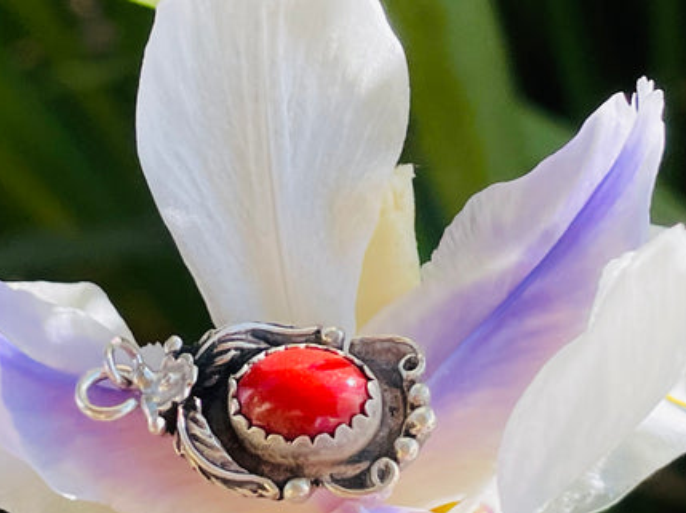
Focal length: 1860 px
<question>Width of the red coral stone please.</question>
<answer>0.7 cm</answer>
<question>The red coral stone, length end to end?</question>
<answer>1.1 cm</answer>
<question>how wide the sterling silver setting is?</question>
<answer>1.4 cm</answer>
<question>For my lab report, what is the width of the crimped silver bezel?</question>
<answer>1.1 cm</answer>
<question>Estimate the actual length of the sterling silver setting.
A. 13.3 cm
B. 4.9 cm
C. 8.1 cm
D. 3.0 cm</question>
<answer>D</answer>
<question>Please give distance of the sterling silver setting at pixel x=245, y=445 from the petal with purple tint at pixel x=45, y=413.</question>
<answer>1.7 cm</answer>
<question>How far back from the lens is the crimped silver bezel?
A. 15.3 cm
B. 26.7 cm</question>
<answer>A</answer>
